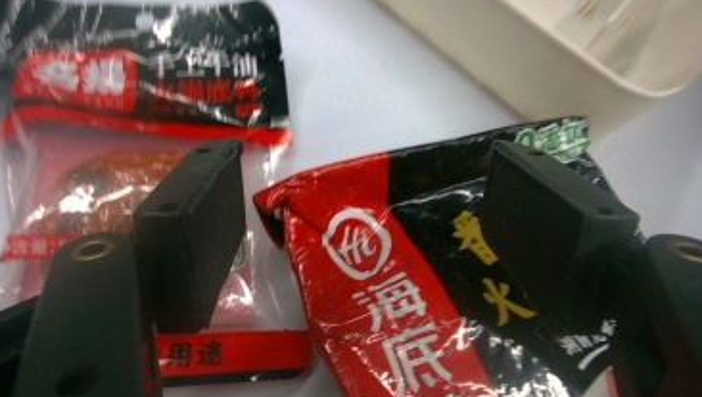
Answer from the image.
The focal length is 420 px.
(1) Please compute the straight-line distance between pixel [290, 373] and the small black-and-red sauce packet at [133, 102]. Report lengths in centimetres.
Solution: 12.0 centimetres.
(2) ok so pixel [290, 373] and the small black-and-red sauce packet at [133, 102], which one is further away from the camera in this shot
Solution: The small black-and-red sauce packet at [133, 102].
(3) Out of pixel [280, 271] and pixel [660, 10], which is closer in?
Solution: Pixel [280, 271].
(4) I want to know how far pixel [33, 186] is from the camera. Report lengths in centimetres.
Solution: 13.1 centimetres.
